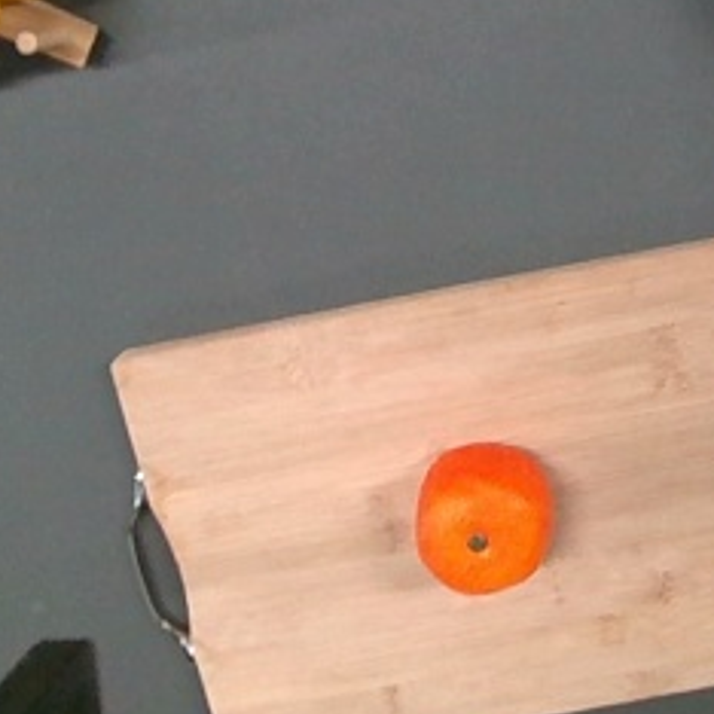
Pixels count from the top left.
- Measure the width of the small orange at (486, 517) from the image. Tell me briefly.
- Probably around 0.066 m.
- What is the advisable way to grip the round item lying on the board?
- Gently, around its sides, without squeezing
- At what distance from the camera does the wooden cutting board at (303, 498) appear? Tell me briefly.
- The camera is 0.603 m from the wooden cutting board at (303, 498).
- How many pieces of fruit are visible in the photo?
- One piece of fruit
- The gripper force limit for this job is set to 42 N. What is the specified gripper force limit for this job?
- 42 N
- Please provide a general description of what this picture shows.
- The picture shows an orange fruit resting on a light wooden cutting board with a metal handle, placed on a dark grey surface.
